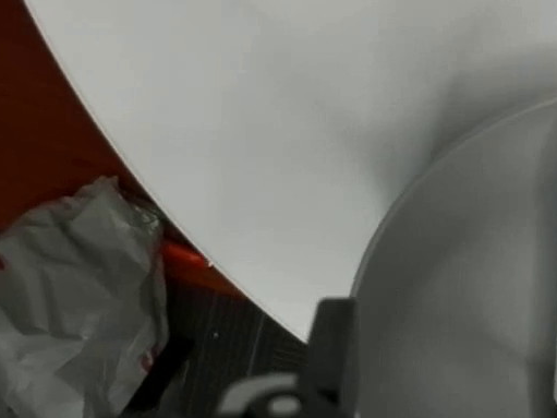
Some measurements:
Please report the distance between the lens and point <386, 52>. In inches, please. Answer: 10.9
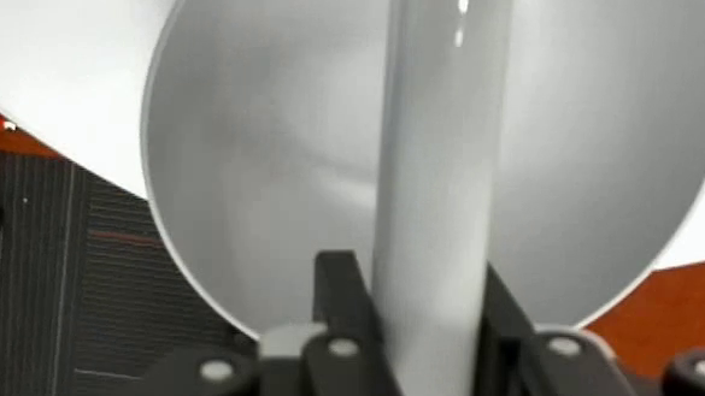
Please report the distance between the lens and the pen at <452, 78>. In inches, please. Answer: 5.3
